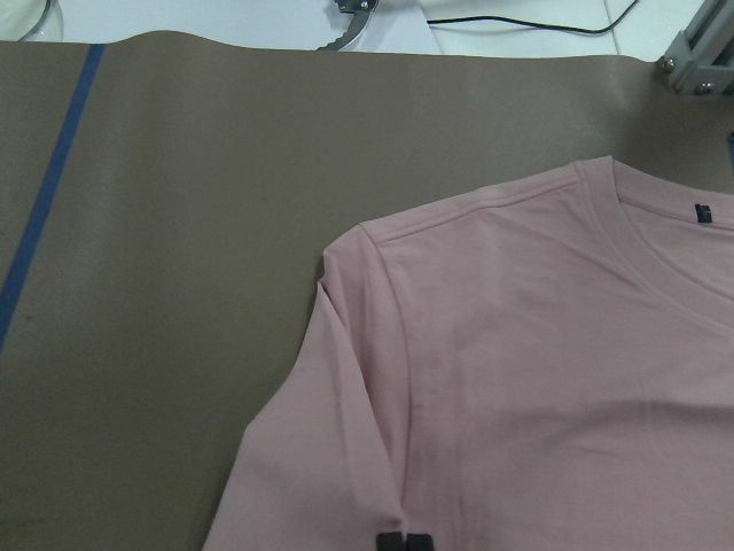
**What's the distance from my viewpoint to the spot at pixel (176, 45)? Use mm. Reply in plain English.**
Its depth is about 337 millimetres.

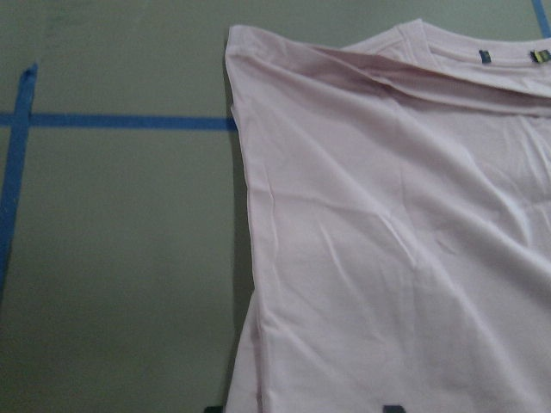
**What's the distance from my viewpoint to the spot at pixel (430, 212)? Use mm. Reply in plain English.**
Its depth is about 269 millimetres.

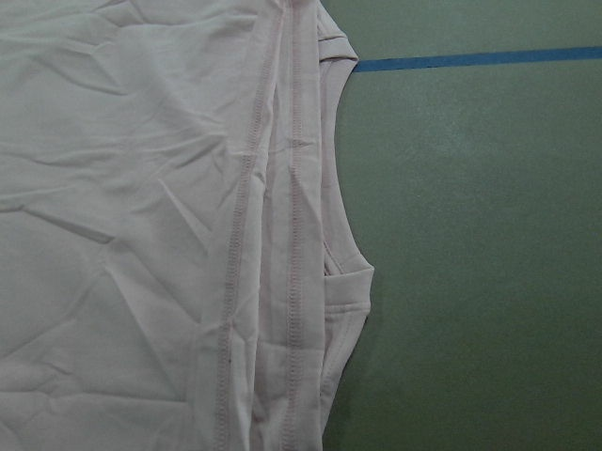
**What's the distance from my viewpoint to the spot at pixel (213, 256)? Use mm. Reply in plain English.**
Its depth is about 253 millimetres.

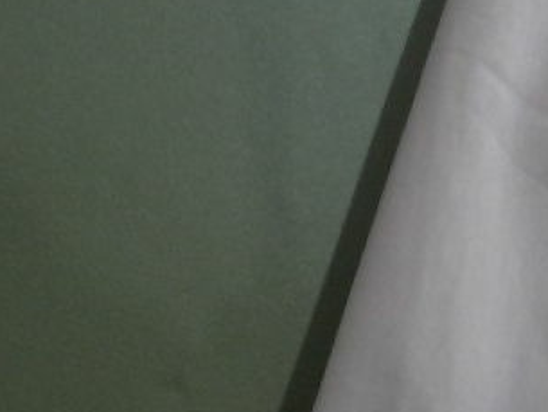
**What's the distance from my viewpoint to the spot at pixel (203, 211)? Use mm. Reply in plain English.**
Its depth is about 157 millimetres.

